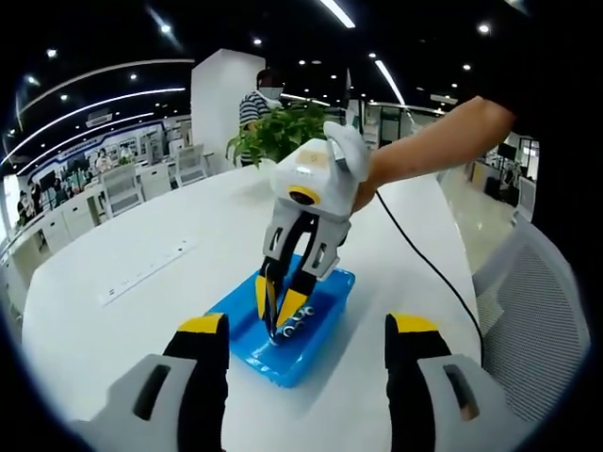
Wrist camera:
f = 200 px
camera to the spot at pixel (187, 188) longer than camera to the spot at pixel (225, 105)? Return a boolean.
False
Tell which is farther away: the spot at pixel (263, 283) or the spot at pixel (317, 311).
The spot at pixel (317, 311).
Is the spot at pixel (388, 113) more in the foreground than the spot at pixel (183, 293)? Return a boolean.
False
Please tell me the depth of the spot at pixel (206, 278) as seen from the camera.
~0.316 m.
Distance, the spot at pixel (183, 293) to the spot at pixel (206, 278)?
~0.054 m.
